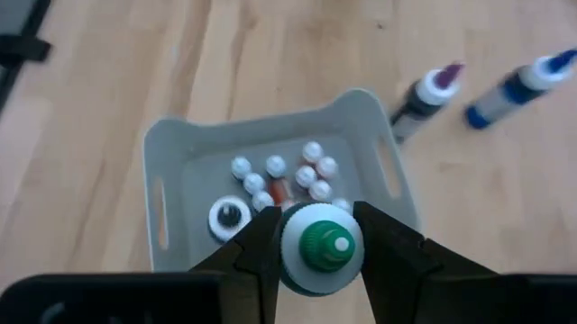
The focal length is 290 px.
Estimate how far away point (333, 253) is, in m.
0.075
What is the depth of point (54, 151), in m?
0.282
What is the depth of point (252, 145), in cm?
30.3
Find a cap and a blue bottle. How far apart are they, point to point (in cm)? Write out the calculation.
Cap: pixel (327, 241), depth ≈ 7.6 cm
Blue bottle: pixel (535, 77), depth ≈ 25.9 cm
Offset in the image plane ≈ 23.1 cm
Depth offset = 25.9 − 7.6 = 18.3 cm
Distance = √(offset in the image plane² + depth offset²) = √(23.1² + 18.3²) = 29.5 cm
